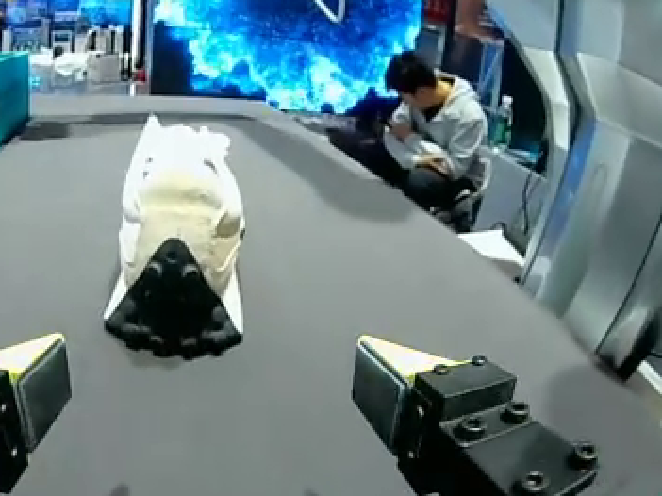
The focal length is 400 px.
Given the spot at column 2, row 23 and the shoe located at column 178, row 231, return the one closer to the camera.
The shoe located at column 178, row 231
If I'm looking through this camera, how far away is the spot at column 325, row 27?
Approx. 91.2 inches
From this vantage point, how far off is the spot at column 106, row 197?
Approx. 15.5 inches
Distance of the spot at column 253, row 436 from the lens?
Approx. 7.8 inches
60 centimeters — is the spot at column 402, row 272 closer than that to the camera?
Yes
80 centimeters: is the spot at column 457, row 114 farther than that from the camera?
Yes
